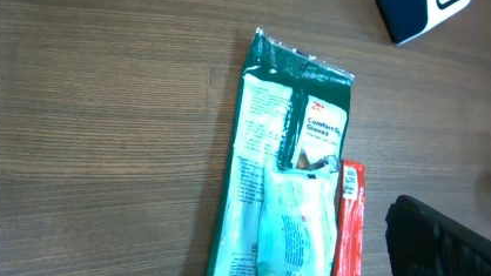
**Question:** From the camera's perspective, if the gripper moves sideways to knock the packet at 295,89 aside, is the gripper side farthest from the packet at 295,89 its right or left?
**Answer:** left

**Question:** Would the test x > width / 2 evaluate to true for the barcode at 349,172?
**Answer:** yes

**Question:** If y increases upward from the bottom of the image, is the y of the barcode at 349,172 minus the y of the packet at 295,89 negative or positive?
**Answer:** negative

